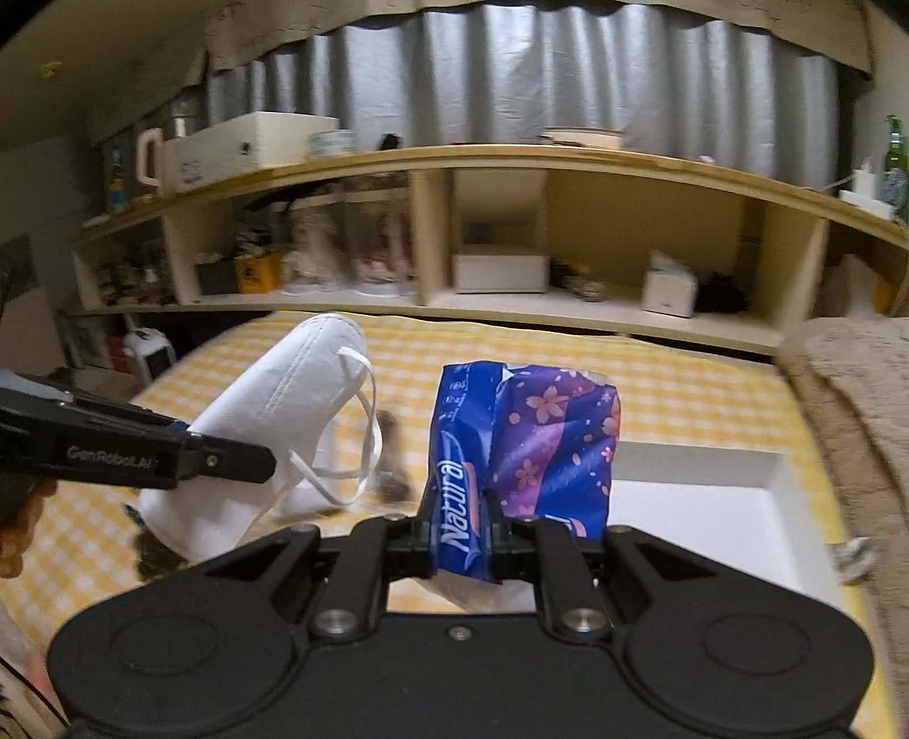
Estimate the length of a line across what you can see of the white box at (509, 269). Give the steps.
Real size: about 18.2 cm
Endpoints: (453, 269), (548, 269)
Size in pixels = 548 - 453 = 95 px
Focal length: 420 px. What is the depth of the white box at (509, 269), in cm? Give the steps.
Depth = focal length * real size / size in pixels = 420 * 18.2 / 95 = 80.5 cm
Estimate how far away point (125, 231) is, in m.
1.072
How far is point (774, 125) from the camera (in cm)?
60.1
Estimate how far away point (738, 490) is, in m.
0.392
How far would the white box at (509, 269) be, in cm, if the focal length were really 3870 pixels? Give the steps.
Depth = focal length * real size / size in pixels = 3870 * 18.2 / 95 = 741.4 cm
